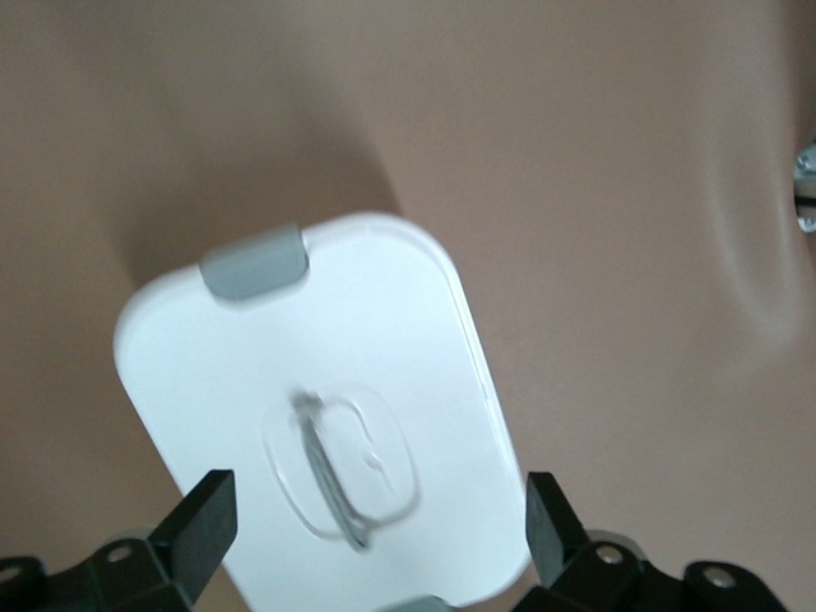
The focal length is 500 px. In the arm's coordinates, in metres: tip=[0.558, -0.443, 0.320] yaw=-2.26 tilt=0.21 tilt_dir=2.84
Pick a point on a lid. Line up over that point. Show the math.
Lid: at (310, 364)
Going straight down, the gripper lands at: (375, 336)
Error right in the image ≈ -0.043 m
Error up in the image ≈ -0.017 m
Image right, in the arm's axes = (cos(yaw), sin(yaw)) = (cos(-2.26), sin(-2.26)) = (-0.636, -0.772)
Image up, in the arm's axes = (-sin(yaw), cos(yaw)) = (0.772, -0.636)
Move = error right × image right + error up × image up = -0.043 × (-0.636, -0.772) + (-0.017) × (0.772, -0.636) = (0.014, 0.044) m
New position = tip + move = (0.558, -0.443) + (0.014, 0.044) = (0.572, -0.399) m
Length of the move = √(0.014² + 0.044²) = 0.046 m
Lined up before the move (within 0.02 m)? 0.046 ≥ 0.02, so no
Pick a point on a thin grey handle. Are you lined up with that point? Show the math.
Thin grey handle: at (307, 404)
Going straight down, the gripper lands at: (375, 336)
Error right in the image ≈ -0.048 m
Error up in the image ≈ -0.047 m
Image right, in the arm's axes = (cos(yaw), sin(yaw)) = (cos(-2.26), sin(-2.26)) = (-0.636, -0.772)
Image up, in the arm's axes = (-sin(yaw), cos(yaw)) = (0.772, -0.636)
Move = error right × image right + error up × image up = -0.048 × (-0.636, -0.772) + (-0.047) × (0.772, -0.636) = (-0.006, 0.067) m
New position = tip + move = (0.558, -0.443) + (-0.006, 0.067) = (0.552, -0.376) m
Length of the move = √((-0.006)² + 0.067²) = 0.067 m
Lined up (within 0.02 m)? 0.067 ≥ 0.02, so no
